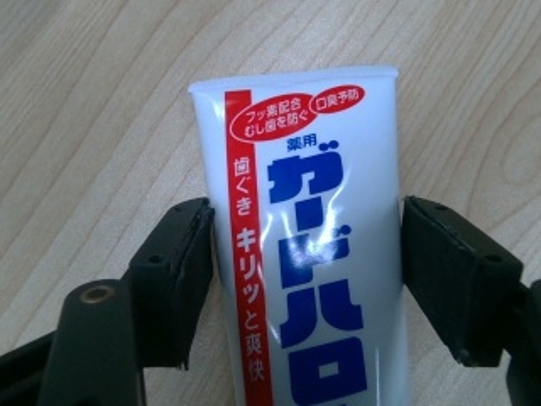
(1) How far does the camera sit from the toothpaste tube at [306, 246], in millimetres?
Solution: 91mm
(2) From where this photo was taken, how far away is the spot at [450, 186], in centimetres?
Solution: 11.3cm
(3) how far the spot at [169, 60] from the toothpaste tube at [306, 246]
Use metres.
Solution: 0.074m
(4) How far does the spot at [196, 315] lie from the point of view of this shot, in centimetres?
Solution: 8.3cm
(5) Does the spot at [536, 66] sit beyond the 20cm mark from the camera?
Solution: no
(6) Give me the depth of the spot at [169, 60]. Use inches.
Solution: 4.6in
